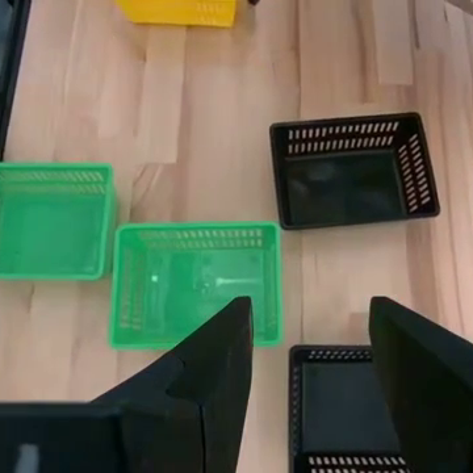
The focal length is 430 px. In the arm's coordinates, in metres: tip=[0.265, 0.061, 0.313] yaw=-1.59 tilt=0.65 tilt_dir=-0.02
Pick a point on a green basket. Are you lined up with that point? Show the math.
Green basket: pixel (33, 210)
Going straight down, the gripper lands at: (285, 351)
Gap right in the image ≈ -0.269 m
Gap up in the image ≈ 0.144 m
Image right, in the arm's axes = (cos(yaw), sin(yaw)) = (cos(-1.59), sin(-1.59)) = (-0.019, -1.000)
Image up, in the arm's axes = (-sin(yaw), cos(yaw)) = (1.000, -0.019)
Move = gap right × image right + gap up × image up = -0.269 × (-0.019, -1.000) + 0.144 × (1.000, -0.019) = (0.149, 0.266) m
New position = tip + move = (0.265, 0.061) + (0.149, 0.266) = (0.414, 0.327) m
Distance to move = √(0.149² + 0.266²) = 0.305 m
Lined up (within 0.02 m)? 0.305 ≥ 0.02, so no
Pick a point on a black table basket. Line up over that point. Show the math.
Black table basket: pixel (342, 435)
Going straight down, the gripper lands at: (285, 351)
Gap right in the image ≈ 0.054 m
Gap up in the image ≈ -0.077 m
Image right, in the arm's axes = (cos(yaw), sin(yaw)) = (cos(-1.59), sin(-1.59)) = (-0.019, -1.000)
Image up, in the arm's axes = (-sin(yaw), cos(yaw)) = (1.000, -0.019)
Move = gap right × image right + gap up × image up = 0.054 × (-0.019, -1.000) + (-0.077) × (1.000, -0.019) = (-0.078, -0.053) m
New position = tip + move = (0.265, 0.061) + (-0.078, -0.053) = (0.187, 0.008) m
Distance to move = √((-0.078)² + (-0.053)²) = 0.094 m
Already lined up (within 0.02 m)? 0.094 ≥ 0.02, so no
